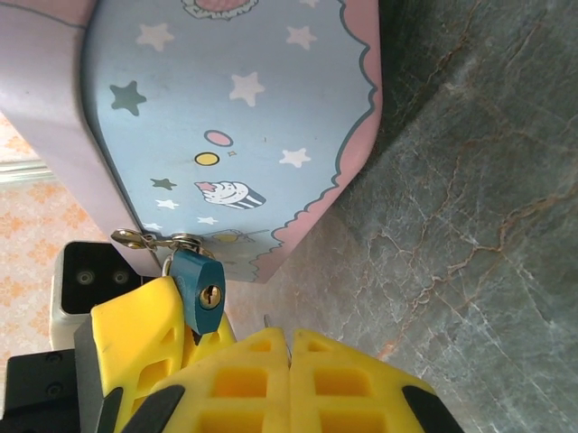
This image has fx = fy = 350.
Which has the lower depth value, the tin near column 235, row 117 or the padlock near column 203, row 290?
tin
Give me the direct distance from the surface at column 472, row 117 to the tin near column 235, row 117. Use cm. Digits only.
7.3
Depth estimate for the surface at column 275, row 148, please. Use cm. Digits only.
8.6
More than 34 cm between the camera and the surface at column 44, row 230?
Yes
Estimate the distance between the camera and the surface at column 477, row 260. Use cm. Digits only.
11.3
